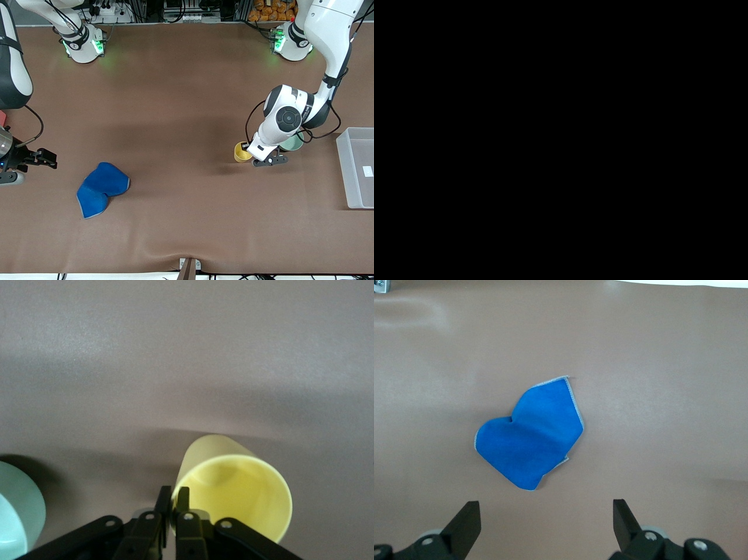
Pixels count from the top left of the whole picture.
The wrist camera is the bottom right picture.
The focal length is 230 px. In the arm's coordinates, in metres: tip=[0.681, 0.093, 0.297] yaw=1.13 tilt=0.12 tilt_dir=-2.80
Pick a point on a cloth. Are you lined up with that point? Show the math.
Cloth: pixel (532, 438)
Going straight down, the gripper lands at: (568, 446)
Error right in the image ≈ -0.068 m
Error up in the image ≈ 0.018 m
Image right, in the arm's axes = (cos(yaw), sin(yaw)) = (cos(1.13), sin(1.13)) = (0.427, 0.904)
Image up, in the arm's axes = (-sin(yaw), cos(yaw)) = (-0.904, 0.427)
Move = error right · image right + error up · image up = -0.068 · (0.427, 0.904) + 0.018 · (-0.904, 0.427) = (-0.045, -0.054) m
Target = tip + move = (0.681, 0.093) + (-0.045, -0.054) = (0.636, 0.039) m
Distance to move = √((-0.045)² + (-0.054)²) = 0.070 m
Lined up (within 0.02 m)? 0.070 ≥ 0.02, so no
